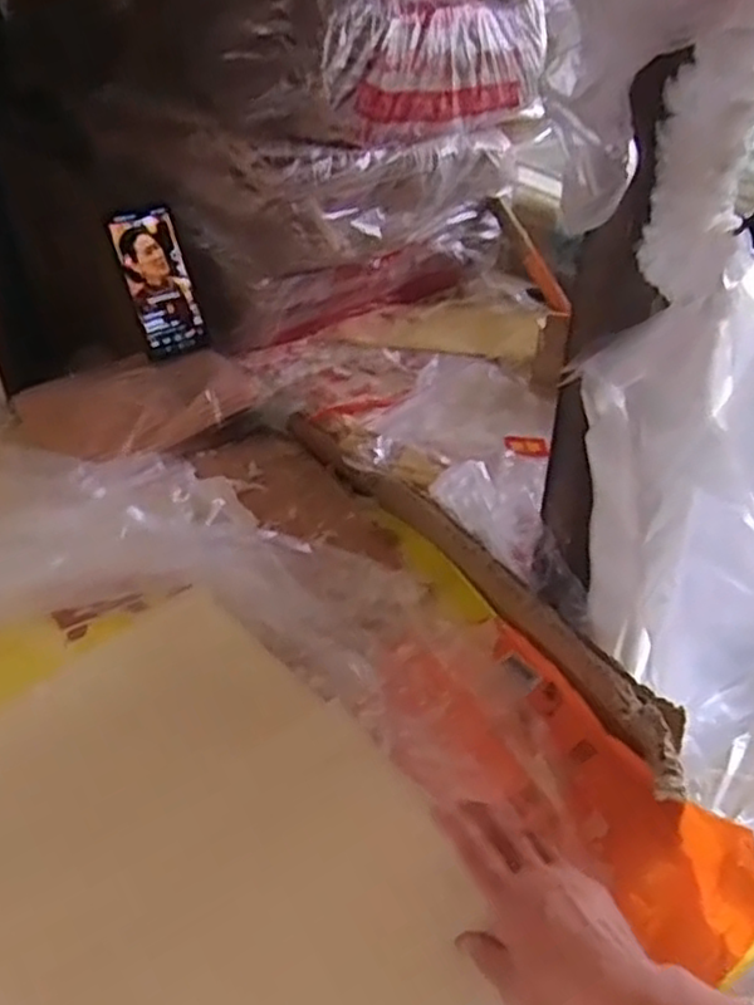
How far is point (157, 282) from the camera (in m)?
0.885
